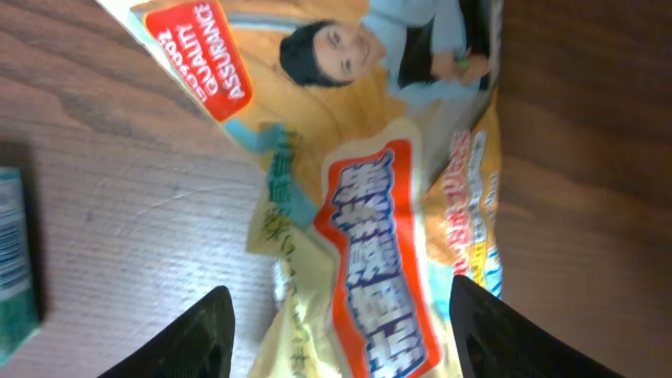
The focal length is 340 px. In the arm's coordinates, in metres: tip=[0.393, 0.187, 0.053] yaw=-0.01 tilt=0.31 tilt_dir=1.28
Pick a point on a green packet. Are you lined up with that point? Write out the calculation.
Green packet: at (19, 320)
Going straight down, the gripper lands at: (322, 247)
Error right in the image: about -0.121 m
Error up in the image: about -0.024 m
Image right, in the arm's axes = (cos(yaw), sin(yaw)) = (cos(-0.01), sin(-0.01)) = (1.000, -0.010)
Image up, in the arm's axes = (-sin(yaw), cos(yaw)) = (0.010, 1.000)
Move = error right * image right + error up * image up = -0.121 * (1.000, -0.010) + (-0.024) * (0.010, 1.000) = (-0.121, -0.023) m
New position = tip + move = (0.393, 0.187) + (-0.121, -0.023) = (0.272, 0.164) m
Distance to move = sqrt((-0.121)^2 + (-0.023)^2) = 0.123 m
Lined up (within 0.02 m)? 0.123 >= 0.02, so no
